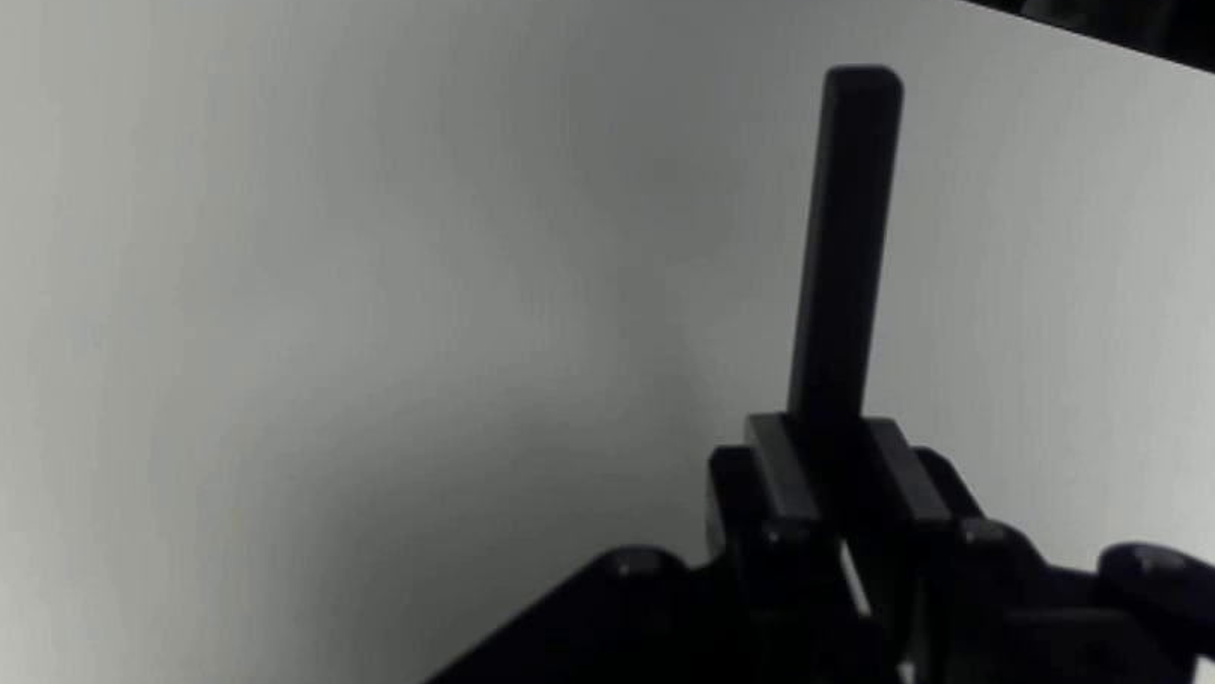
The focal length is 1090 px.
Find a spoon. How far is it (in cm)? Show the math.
Location: (848, 240)
Edges: (806, 246), (882, 255)
Span in the image = sqrt((882 - 806)^2 + (255 - 246)^2) = 77 px
Real span: about 1.1 cm
Depth = focal length * real span / span in the image = 1090 * 1.1 / 77 = 15.6 cm
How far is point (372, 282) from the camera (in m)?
0.350
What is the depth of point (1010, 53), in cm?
32.0
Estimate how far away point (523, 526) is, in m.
0.316
